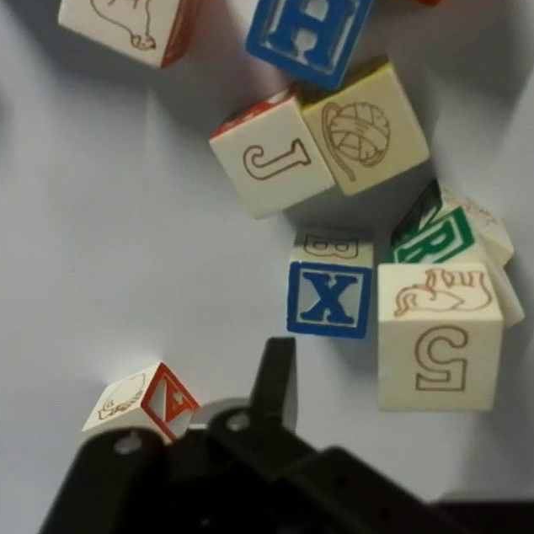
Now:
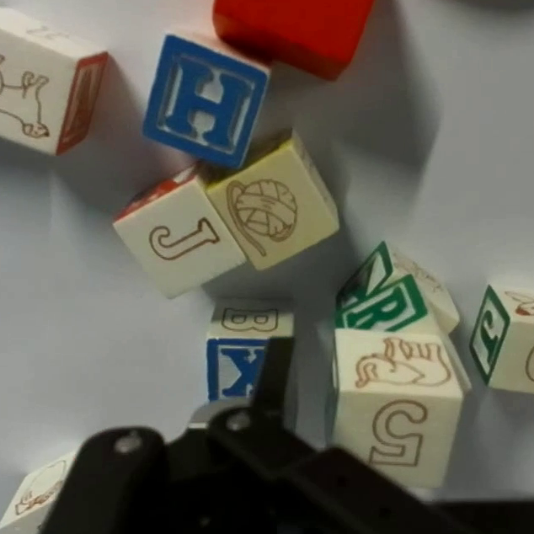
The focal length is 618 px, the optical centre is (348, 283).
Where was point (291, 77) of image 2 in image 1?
[391, 0]
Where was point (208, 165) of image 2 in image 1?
[303, 87]
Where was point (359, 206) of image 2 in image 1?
[446, 139]
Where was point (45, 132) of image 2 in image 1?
[152, 45]
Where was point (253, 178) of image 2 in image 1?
[349, 100]
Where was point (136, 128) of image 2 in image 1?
[237, 45]
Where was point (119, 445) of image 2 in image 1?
on the gripper
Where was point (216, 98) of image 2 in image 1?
[320, 16]
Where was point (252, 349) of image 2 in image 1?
[333, 275]
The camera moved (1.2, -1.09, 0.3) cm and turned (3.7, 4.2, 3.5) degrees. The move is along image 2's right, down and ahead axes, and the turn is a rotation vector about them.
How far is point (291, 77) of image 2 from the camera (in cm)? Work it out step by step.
Match in image 1: (391, 0)
Lens distortion: small
Corrected for the turn = (391, 0) rotated by (-3.7, -4.2, -3.5) degrees = (329, 47)
Shift in x = 329 − 291 = 38 px
Pixels from centre = 329 − 348 = -19 px
Depth = (focal length × move right − pixels from centre × move ahead) ÷ shift = (618 × 1.2 − (-19) × 0.3) ÷ 38 = (741.6 − (-5.7)) ÷ 38 = 747.3 ÷ 38 = 19.7 cm
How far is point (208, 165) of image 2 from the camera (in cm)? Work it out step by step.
Match in image 1: (303, 87)
Lens distortion: small
Corrected for the turn = (303, 87) rotated by (-3.7, -4.2, -3.5) degrees = (248, 133)
Shift in x = 248 − 208 = 40 px
Pixels from centre = 248 − 348 = -100 px
Depth = (focal length × move right − pixels from centre × move ahead) ÷ shift = (618 × 1.2 − (-100) × 0.3) ÷ 40 = (741.6 − (-30)) ÷ 40 = 771.6 ÷ 40 = 19.3 cm
